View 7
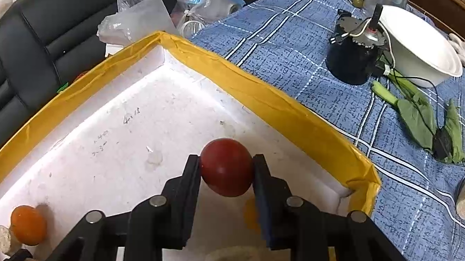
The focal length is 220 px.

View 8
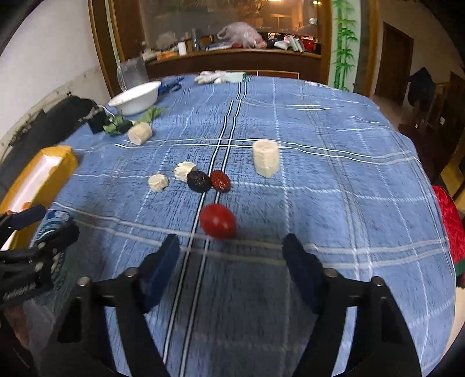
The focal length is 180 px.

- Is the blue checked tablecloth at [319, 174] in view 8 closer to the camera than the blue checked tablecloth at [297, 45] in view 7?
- Yes.
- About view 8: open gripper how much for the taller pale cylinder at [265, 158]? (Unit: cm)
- 2.7 centimetres.
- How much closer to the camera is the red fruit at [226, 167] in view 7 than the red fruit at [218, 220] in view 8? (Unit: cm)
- 3.6 centimetres.
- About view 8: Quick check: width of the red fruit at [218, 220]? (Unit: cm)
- 2.8 centimetres.
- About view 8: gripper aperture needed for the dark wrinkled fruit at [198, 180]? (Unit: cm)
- 2.6 centimetres.
